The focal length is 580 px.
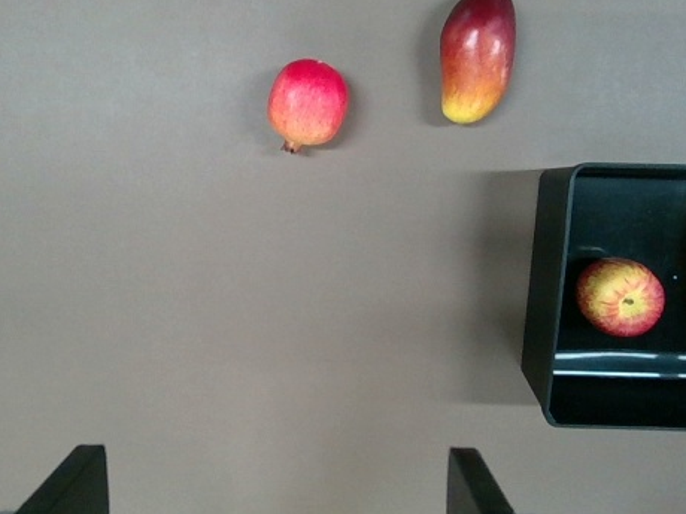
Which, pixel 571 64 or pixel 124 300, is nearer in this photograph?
pixel 571 64

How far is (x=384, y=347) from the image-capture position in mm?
634

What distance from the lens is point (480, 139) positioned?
0.591m

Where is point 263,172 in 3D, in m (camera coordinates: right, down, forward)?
(-0.083, -0.088, 0.595)

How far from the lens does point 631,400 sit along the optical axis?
601mm

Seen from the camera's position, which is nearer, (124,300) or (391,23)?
(391,23)

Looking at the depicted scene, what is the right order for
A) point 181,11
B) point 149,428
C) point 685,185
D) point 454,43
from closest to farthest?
point 454,43, point 181,11, point 685,185, point 149,428

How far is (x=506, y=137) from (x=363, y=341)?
0.851 ft

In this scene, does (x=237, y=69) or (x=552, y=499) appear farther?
(x=552, y=499)

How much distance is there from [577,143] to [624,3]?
0.137m

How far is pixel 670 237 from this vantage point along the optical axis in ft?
2.016

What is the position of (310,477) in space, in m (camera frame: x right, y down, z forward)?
(-0.037, 0.255, 0.664)

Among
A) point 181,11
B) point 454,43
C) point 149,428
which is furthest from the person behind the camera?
point 149,428

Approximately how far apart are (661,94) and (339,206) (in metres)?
0.337

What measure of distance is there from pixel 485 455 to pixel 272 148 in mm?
416

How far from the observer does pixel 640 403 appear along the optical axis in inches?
23.40

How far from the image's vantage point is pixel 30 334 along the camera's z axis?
62.6 centimetres

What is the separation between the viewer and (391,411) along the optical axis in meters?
0.648

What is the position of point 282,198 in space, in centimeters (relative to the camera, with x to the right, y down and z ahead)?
(-6.3, -6.0, 60.0)

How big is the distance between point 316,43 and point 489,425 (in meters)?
0.450

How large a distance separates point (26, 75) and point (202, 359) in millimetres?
350

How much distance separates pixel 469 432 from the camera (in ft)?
2.149

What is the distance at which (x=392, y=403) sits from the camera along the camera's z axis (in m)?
0.646
